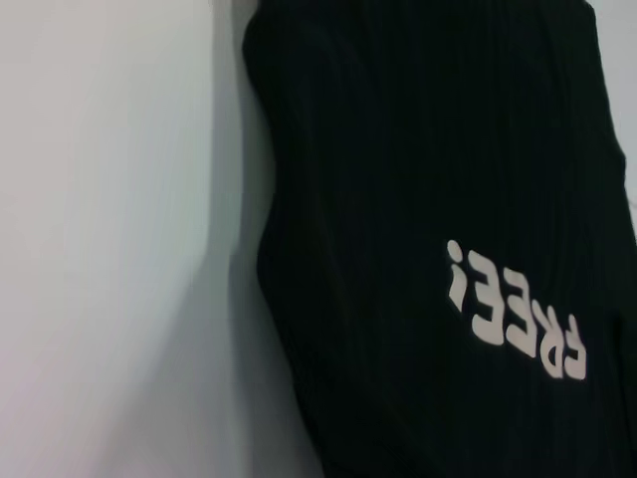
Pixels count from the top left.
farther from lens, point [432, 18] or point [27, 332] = point [432, 18]
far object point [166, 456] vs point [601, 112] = point [601, 112]
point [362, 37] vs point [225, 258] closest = point [225, 258]
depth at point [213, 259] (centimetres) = 22
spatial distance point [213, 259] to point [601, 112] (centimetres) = 54
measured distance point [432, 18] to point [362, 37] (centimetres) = 10
